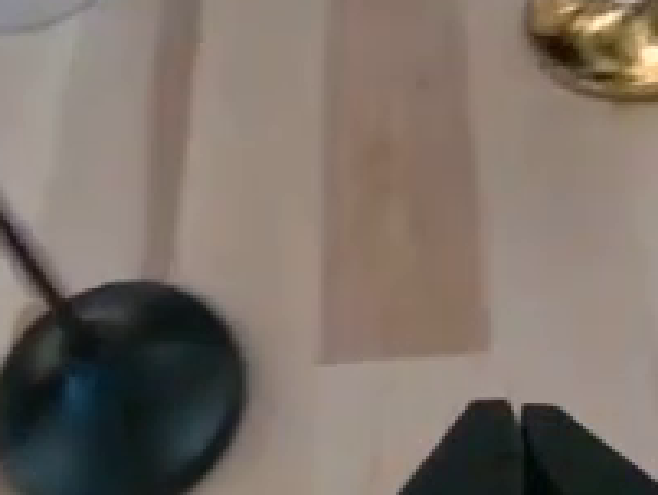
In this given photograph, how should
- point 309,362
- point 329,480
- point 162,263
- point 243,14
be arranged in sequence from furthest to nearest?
point 243,14, point 162,263, point 309,362, point 329,480

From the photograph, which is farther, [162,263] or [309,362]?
[162,263]

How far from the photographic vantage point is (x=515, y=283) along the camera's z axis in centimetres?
29.2

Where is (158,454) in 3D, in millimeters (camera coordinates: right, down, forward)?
(-41, 51, 268)

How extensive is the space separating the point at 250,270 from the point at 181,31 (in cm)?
10.7

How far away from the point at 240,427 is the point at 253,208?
7.3 centimetres

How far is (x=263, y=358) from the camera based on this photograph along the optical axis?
289 mm

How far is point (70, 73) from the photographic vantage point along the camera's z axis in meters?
0.368

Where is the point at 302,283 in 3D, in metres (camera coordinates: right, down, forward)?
(-0.007, 0.010, 0.302)

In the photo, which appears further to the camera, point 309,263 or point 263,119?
point 263,119

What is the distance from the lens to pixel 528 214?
1.001ft

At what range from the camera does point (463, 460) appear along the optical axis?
8.6cm

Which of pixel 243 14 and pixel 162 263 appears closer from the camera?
pixel 162 263

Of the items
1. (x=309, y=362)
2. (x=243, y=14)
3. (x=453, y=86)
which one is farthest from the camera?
(x=243, y=14)

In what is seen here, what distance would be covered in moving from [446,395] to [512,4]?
150 millimetres

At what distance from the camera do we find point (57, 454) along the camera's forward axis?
0.873 ft

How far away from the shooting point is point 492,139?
0.324m

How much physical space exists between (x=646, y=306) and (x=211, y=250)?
4.89 inches

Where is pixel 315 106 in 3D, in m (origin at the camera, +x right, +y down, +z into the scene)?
(-0.003, -0.045, 0.342)

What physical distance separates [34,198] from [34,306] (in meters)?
0.040

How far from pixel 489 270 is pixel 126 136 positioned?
0.127 meters

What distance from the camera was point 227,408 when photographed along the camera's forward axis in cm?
27.6

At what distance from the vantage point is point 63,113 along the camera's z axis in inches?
14.05
